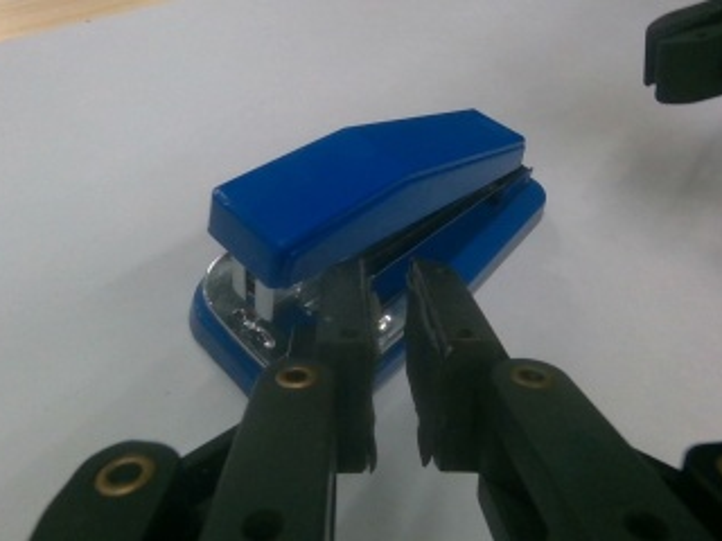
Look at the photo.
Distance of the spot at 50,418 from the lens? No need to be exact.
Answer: 12 centimeters
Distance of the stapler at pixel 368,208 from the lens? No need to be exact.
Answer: 11 centimeters
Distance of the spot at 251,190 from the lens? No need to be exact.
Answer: 10 centimeters
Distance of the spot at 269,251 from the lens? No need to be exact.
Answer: 9 centimeters
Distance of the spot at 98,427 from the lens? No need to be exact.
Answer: 12 centimeters
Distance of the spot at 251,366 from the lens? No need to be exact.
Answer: 12 centimeters
